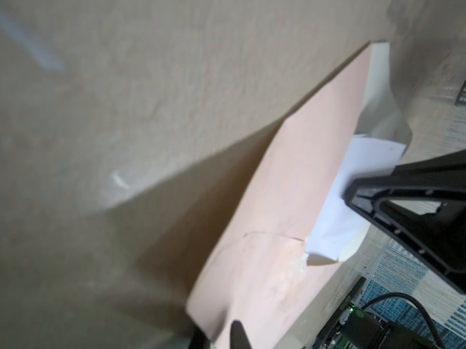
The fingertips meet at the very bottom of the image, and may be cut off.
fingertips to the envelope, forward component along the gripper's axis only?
roughly 0.018 m
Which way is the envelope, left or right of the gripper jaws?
right
